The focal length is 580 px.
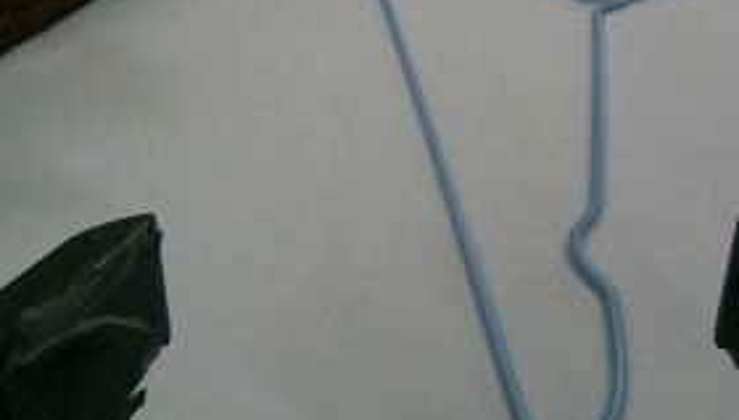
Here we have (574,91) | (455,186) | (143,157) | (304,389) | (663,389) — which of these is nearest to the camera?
(663,389)

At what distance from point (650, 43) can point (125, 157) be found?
0.820 feet

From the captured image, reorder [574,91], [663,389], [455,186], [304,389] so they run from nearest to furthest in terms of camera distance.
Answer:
[663,389] → [304,389] → [455,186] → [574,91]

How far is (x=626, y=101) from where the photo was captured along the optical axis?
9.36 inches

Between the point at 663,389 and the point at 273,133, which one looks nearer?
the point at 663,389

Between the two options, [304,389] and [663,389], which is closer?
[663,389]

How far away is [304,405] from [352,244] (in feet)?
0.204

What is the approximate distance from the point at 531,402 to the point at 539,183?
86mm

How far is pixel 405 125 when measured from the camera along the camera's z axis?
253mm

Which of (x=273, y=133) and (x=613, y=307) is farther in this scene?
(x=273, y=133)

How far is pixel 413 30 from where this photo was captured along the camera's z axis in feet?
0.975

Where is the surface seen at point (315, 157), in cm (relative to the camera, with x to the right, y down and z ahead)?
(-2.3, -2.3, 25.1)

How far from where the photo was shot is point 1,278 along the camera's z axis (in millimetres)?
237

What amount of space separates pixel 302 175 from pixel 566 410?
138 mm

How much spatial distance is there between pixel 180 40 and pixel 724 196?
0.283m

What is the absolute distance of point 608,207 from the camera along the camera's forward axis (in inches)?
8.12

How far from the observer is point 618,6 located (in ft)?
0.913

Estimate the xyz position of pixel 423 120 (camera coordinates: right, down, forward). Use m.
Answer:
(0.024, -0.040, 0.253)

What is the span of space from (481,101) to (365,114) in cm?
5.3

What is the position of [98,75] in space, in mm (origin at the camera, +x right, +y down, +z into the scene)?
(-150, -75, 321)

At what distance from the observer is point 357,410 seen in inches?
6.96

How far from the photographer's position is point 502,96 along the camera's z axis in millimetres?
253

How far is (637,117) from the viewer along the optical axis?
0.758 feet
